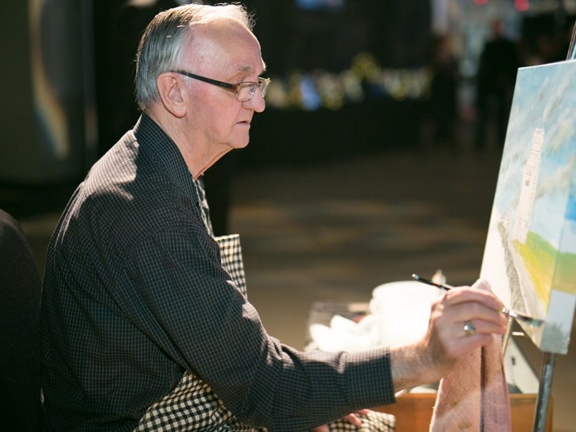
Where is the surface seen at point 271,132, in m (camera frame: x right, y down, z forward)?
(-0.19, -0.97, 8.91)

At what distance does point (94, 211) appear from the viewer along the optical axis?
1.26 m

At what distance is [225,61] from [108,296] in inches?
18.1

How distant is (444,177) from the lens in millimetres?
8127

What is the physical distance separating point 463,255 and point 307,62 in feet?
20.4

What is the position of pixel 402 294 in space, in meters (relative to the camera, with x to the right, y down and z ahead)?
(0.29, 0.20, 1.93)

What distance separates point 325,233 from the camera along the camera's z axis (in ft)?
17.9

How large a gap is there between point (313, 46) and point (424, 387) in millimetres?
9110

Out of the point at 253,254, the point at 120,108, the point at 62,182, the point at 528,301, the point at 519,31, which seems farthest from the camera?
the point at 519,31

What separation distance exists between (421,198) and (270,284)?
3001 millimetres

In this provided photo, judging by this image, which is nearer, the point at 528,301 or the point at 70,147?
the point at 528,301

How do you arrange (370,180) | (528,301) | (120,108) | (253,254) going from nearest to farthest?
(528,301), (120,108), (253,254), (370,180)

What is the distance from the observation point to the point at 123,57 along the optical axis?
2770 millimetres

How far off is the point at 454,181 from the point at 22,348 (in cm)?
672

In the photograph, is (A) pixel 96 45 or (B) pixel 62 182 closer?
(A) pixel 96 45

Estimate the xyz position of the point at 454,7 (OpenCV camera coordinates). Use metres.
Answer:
(3.78, -4.71, 17.25)

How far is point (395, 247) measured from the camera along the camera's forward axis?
16.4 ft

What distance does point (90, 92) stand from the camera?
6901 millimetres

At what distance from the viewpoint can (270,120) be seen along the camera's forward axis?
8837 mm

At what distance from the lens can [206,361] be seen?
1165 mm

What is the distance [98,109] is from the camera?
2964 millimetres

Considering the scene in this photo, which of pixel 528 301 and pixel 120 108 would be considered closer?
pixel 528 301

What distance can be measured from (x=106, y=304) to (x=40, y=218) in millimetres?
4684
